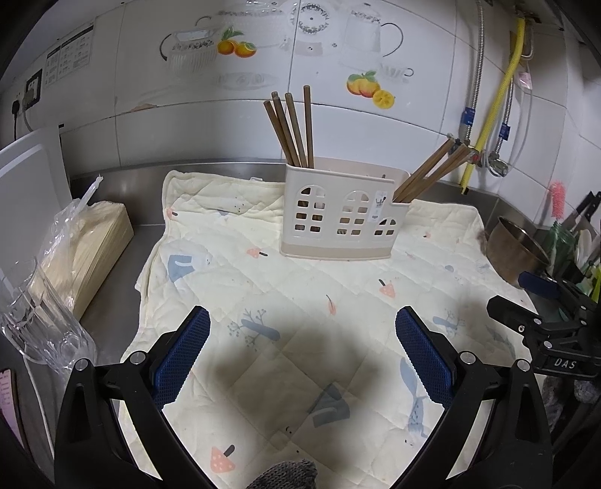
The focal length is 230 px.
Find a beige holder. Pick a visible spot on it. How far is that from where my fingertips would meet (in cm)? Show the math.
Where the fingertips would meet: at (302, 303), depth ~ 13.1 cm
Beige holder: at (341, 213), depth ~ 31.5 cm
Forward = object depth - fingertip depth = 31.5 - 13.1 = 18.4 cm
Right of the fingertips ~ 5.3 cm
Down from the fingertips ~ -7.6 cm
Straight-line distance = sqrt(forward**2 + right**2 + down**2) = sqrt(18.4**2 + 5.3**2 + (-7.6)**2) = 20.6 cm
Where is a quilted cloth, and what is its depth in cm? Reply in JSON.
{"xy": [303, 369], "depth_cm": 21.3}
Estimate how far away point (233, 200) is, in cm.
37.2
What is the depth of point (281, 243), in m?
0.356
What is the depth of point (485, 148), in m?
0.401
